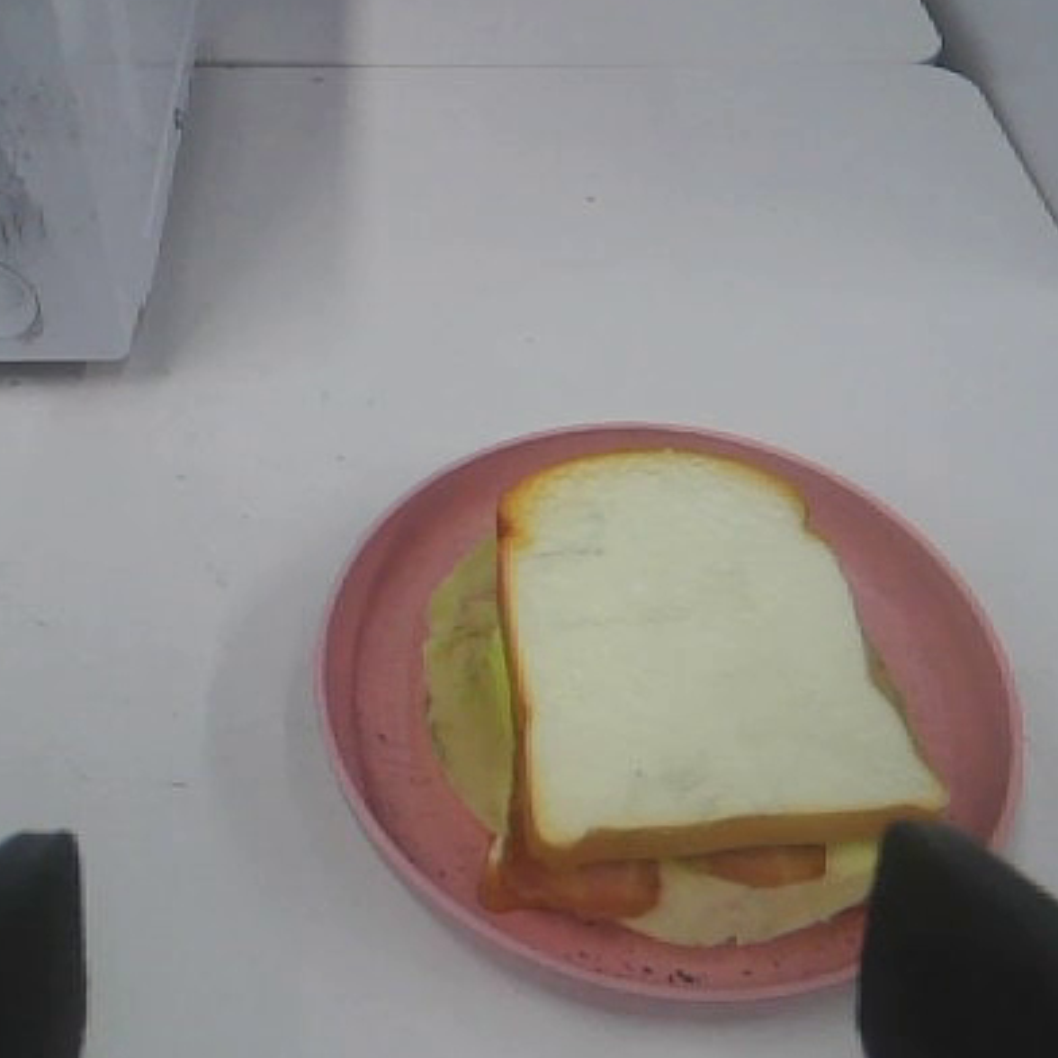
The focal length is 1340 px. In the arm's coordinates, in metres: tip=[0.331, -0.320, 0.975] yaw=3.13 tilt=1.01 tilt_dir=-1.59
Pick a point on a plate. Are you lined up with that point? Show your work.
Plate: at (395, 654)
Going straight down, the gripper lands: below the image
Offset right in the image ≈ -0.013 m
Offset up in the image ≈ 0.193 m
Image right, in the arm's axes = (cos(yaw), sin(yaw)) = (cos(3.13), sin(3.13)) = (-1.000, 0.012)
Image up, in the arm's axes = (-sin(yaw), cos(yaw)) = (-0.012, -1.000)
Move = offset right × image right + offset up × image up = -0.013 × (-1.000, 0.012) + 0.193 × (-0.012, -1.000) = (0.011, -0.193) m
Goal = tip + move = (0.331, -0.320) + (0.011, -0.193) = (0.342, -0.513) m
Length of the move = √(0.011² + (-0.193)²) = 0.193 m
Lined up (within 0.02 m)? 0.193 ≥ 0.02, so no
